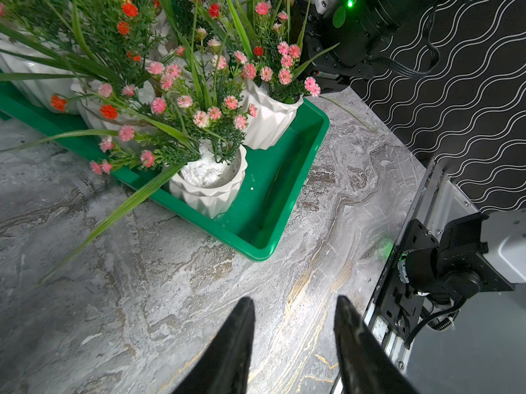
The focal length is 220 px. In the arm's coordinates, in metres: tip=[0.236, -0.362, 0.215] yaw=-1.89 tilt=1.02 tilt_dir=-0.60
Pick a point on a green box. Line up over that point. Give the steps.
Green box: pixel (251, 227)
Going straight down, the gripper lands at: (224, 311)
Error right in the image ≈ 0.021 m
Error up in the image ≈ 0.096 m
Image right, in the arm's axes = (cos(yaw), sin(yaw)) = (cos(-1.89), sin(-1.89)) = (-0.314, -0.949)
Image up, in the arm's axes = (-sin(yaw), cos(yaw)) = (0.949, -0.314)
Move = error right × image right + error up × image up = 0.021 × (-0.314, -0.949) + 0.096 × (0.949, -0.314) = (0.085, -0.050) m
Goal = tip + move = (0.236, -0.362) + (0.085, -0.050) = (0.321, -0.412) m
Length of the move = √(0.085² + (-0.050)²) = 0.099 m
Lined up before the move (within 0.02 m)? 0.099 ≥ 0.02, so no
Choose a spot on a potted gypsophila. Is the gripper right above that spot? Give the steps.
Potted gypsophila: pixel (253, 30)
Going straight down, the gripper lands at: (224, 311)
Error right in the image ≈ -0.031 m, ignoring height (the point only appears right of the landing spot because of the viewpoint)
Error up in the image ≈ 0.224 m
Image right, in the arm's axes = (cos(yaw), sin(yaw)) = (cos(-1.89), sin(-1.89)) = (-0.314, -0.949)
Image up, in the arm's axes = (-sin(yaw), cos(yaw)) = (0.949, -0.314)
Move = error right × image right + error up × image up = -0.031 × (-0.314, -0.949) + 0.224 × (0.949, -0.314) = (0.222, -0.041) m
Goal = tip + move = (0.236, -0.362) + (0.222, -0.041) = (0.458, -0.403) m
Length of the move = √(0.222² + (-0.041)²) = 0.226 m
Lined up (within 0.02 m)? 0.226 ≥ 0.02, so no
